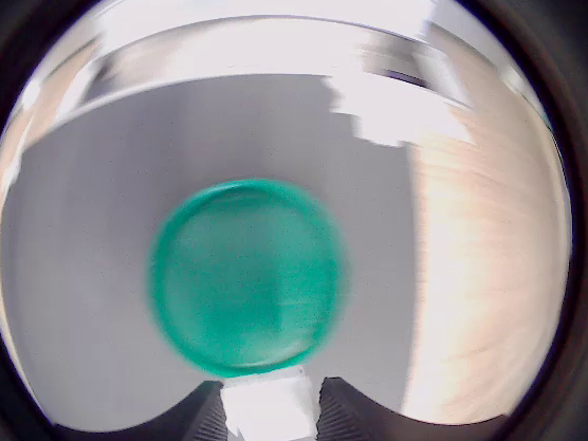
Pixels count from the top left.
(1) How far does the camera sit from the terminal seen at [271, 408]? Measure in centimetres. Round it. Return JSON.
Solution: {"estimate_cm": 11}
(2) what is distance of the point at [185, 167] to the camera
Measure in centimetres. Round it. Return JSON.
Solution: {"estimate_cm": 13}
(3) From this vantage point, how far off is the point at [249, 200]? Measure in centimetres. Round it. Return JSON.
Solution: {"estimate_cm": 13}
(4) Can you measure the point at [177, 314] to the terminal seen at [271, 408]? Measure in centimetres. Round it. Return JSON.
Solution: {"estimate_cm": 6}
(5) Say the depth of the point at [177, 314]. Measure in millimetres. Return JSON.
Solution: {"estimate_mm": 117}
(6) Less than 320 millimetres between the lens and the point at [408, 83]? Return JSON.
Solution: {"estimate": true}
